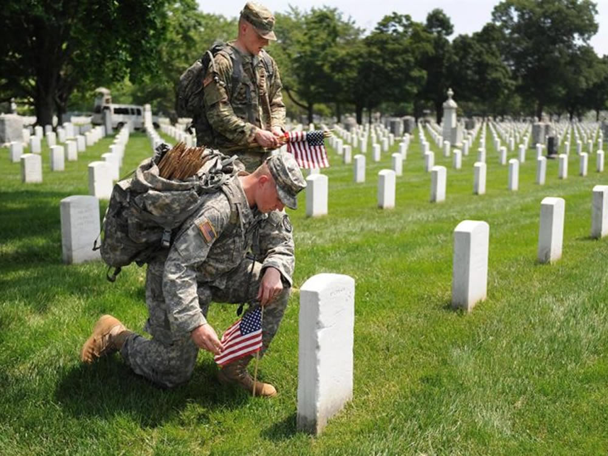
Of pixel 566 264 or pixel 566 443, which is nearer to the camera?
pixel 566 443

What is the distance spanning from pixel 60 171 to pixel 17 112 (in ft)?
171

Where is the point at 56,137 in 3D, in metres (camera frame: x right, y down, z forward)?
(-10.57, -3.88, 28.69)

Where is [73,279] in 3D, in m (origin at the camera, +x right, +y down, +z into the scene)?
(-2.24, 0.50, 6.54)

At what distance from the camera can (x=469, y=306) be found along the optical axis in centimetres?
586

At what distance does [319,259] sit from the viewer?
7848mm

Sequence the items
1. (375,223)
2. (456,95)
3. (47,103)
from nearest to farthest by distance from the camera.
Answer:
(375,223) < (47,103) < (456,95)

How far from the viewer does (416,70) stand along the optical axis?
58.8 m

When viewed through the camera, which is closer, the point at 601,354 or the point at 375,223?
the point at 601,354

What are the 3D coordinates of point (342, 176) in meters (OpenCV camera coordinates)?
(1.06, -1.43, 18.55)

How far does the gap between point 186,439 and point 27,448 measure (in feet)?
2.69

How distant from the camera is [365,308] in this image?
19.3 feet

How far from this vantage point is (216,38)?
169 feet

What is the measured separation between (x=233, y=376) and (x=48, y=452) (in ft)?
3.84

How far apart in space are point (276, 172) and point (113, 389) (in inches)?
66.4

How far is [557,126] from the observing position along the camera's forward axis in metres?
50.1

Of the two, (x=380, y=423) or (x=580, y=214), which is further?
(x=580, y=214)

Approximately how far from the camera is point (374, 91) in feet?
190

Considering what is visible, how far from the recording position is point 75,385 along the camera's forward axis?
417 centimetres

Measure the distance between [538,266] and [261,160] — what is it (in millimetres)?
3683

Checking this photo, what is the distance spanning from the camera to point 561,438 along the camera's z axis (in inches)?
145

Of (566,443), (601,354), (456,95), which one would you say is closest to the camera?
(566,443)

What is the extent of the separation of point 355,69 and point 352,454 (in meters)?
55.3
